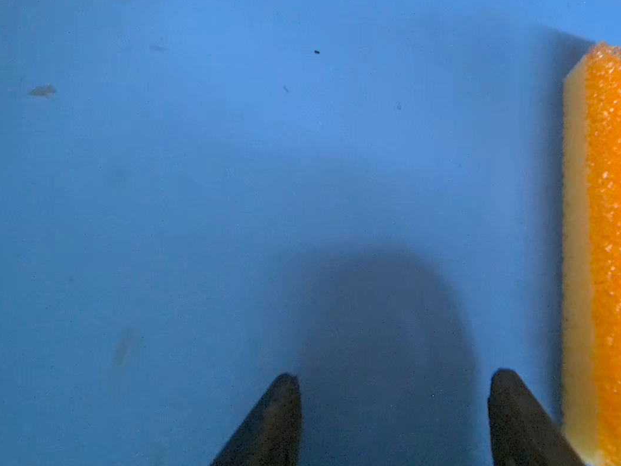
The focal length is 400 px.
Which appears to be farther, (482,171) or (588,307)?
(482,171)

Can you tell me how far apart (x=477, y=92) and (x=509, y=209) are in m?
0.04

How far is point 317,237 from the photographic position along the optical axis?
0.387ft

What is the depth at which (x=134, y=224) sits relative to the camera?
0.397 feet

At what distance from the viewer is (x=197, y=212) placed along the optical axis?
0.398 ft

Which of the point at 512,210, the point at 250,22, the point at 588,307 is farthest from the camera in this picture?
the point at 250,22

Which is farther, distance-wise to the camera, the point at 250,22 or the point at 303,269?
the point at 250,22

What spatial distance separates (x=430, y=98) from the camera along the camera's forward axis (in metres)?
0.13

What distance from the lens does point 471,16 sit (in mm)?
136

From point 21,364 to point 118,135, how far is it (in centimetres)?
5.7

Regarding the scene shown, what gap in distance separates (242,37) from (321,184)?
5.7 centimetres

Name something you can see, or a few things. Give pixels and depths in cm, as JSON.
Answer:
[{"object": "blue board", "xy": [136, 144], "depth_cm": 12.7}]

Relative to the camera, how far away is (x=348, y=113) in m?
0.13

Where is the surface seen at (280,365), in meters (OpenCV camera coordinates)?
(-0.006, 0.030, 0.110)

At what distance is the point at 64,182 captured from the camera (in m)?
0.12

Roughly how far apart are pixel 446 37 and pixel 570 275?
8.9 cm

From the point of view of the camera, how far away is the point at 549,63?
0.13m

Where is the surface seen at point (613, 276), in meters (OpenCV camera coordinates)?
(0.080, 0.011, 0.094)
